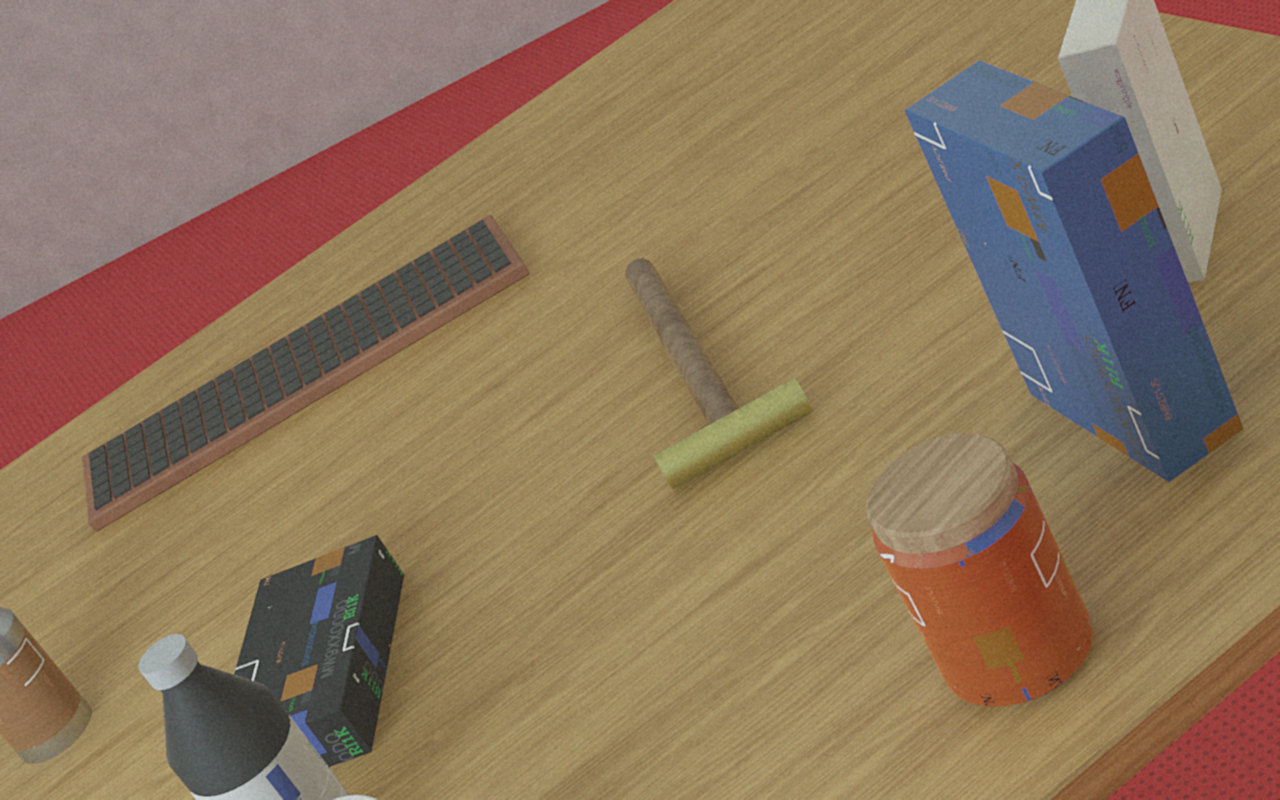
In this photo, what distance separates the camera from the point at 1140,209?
3.597 ft

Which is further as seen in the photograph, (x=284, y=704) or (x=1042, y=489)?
(x=284, y=704)

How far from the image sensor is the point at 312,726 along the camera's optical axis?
1.303 m

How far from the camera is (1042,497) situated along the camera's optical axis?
1.214 m

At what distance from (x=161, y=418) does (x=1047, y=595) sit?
1018 mm

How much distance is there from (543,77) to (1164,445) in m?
3.611

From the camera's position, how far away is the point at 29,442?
14.183 feet

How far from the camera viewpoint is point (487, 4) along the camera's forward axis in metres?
4.816

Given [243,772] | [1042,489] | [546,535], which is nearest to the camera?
[243,772]

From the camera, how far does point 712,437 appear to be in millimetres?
1383

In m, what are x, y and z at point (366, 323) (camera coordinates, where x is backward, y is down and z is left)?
(-1.795, -0.067, 0.241)

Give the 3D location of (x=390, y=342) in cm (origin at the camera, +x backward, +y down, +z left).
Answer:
(-175.3, -4.9, 21.5)

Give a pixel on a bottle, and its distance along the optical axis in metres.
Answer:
(231, 733), 1.130 metres

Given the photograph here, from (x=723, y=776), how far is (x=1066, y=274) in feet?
1.111

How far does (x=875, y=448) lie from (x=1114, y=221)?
288 mm

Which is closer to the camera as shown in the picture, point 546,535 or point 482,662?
point 482,662

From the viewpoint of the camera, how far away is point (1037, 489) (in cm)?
122.2

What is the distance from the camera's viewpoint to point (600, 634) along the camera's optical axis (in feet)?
4.280
